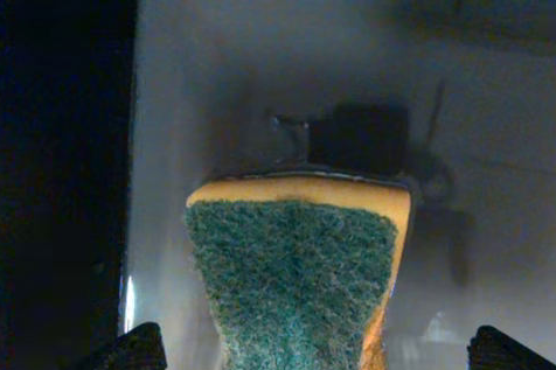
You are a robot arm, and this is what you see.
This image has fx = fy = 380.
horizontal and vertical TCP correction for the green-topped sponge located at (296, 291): left: 0.4 cm, then up: 1.7 cm
